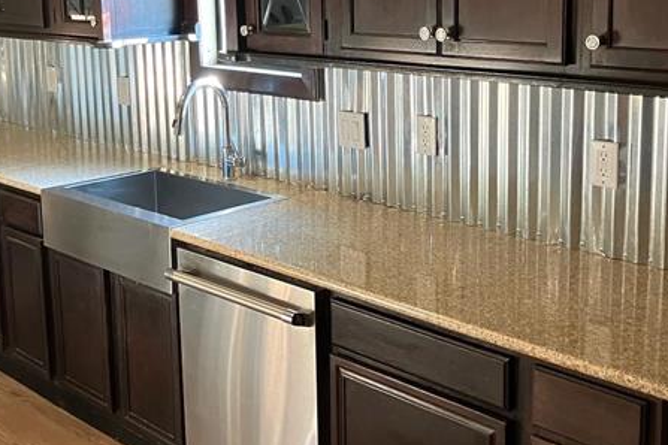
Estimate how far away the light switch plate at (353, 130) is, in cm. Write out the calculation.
Opposite edges: (353, 111), (353, 150)
True span ≈ 12.3 cm
Apparent span = 150 - 111 = 39 px
Focal length ≈ 960 px
Distance from the camera = focal length · true span / apparent span = 960 · 12.3 / 39 = 302.8 cm
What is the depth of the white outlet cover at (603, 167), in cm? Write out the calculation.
Opposite edges: (605, 139), (604, 189)
True span ≈ 12.4 cm
Apparent span = √((605 - 604)² + (189 - 139)²) = 50 px
Distance from the camera = focal length · true span / apparent span = 960 · 12.4 / 50 = 238.1 cm
